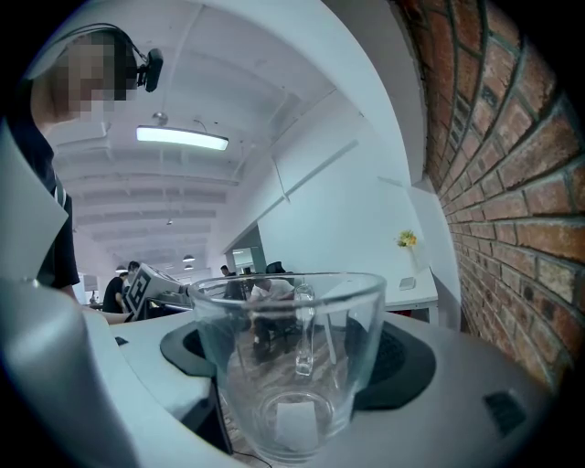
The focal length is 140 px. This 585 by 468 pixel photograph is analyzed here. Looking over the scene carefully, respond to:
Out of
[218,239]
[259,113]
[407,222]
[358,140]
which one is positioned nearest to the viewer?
[407,222]

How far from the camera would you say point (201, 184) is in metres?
2.87

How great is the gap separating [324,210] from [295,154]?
36.02 inches

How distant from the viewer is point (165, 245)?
3895 millimetres

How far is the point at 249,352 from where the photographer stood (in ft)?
0.20

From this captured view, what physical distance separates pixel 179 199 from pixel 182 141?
220.6cm

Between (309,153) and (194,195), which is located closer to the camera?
(309,153)

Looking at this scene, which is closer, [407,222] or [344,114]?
[407,222]

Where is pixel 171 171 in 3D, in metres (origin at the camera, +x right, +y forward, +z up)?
(-2.302, 1.962, 1.216)

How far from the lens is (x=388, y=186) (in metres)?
1.04

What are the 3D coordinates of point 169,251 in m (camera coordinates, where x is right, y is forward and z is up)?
(-4.612, 4.115, -0.602)

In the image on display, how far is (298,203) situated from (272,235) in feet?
2.54

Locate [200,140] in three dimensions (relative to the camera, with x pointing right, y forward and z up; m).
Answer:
(-1.191, 1.368, 1.227)

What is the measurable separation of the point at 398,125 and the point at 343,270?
1.39m

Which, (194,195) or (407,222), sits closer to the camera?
(407,222)

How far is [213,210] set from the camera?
13.184ft

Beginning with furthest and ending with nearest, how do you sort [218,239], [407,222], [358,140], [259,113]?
[218,239] → [259,113] → [358,140] → [407,222]

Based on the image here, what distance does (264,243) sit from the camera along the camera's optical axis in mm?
2536

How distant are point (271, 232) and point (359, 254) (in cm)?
150.7

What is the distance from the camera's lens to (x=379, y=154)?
95.6 centimetres

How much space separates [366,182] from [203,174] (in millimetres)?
2863

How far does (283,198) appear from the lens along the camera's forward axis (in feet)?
6.69

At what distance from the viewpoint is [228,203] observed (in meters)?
3.66
